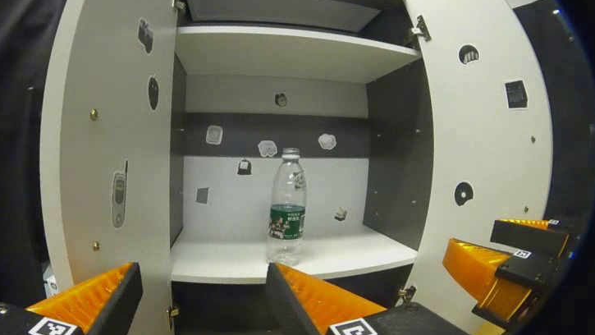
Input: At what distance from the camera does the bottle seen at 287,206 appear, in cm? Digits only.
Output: 41.5
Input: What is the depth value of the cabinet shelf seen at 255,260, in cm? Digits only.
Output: 44.5
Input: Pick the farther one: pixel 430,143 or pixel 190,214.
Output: pixel 190,214
